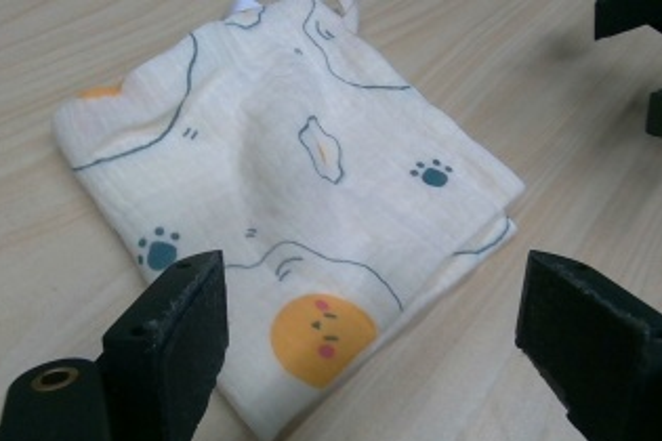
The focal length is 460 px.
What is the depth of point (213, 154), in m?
0.179
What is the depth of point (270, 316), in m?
0.153
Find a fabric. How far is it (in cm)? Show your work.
Location: (263, 152)
Edge pixels: (170, 51), (402, 325)
Apparent size = √((402 - 170)² + (325 - 51)²) = 359 px
Real size ≈ 14.3 cm
Depth = focal length · real size / apparent size = 460 · 14.3 / 359 = 18.3 cm
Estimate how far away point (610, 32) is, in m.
0.252
